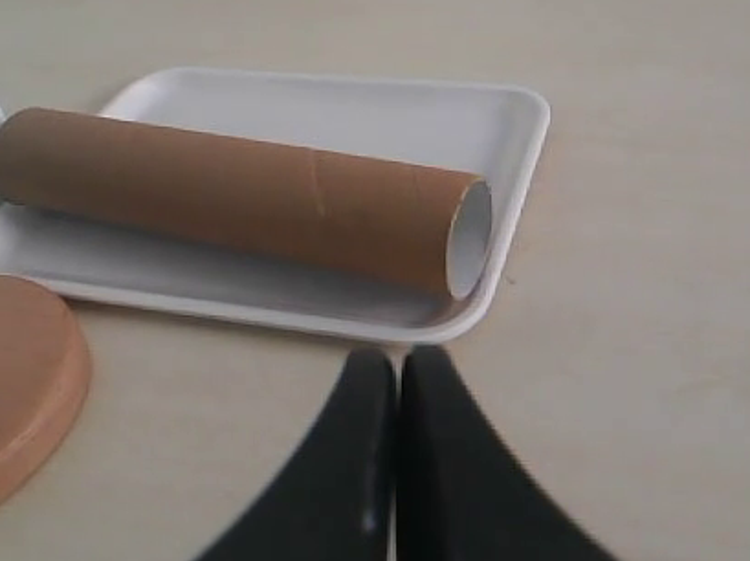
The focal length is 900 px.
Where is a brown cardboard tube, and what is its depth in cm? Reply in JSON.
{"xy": [397, 222], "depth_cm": 35.6}
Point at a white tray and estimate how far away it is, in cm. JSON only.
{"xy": [474, 127], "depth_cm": 49.5}
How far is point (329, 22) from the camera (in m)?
0.637
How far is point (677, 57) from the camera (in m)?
0.535
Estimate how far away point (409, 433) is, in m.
0.094
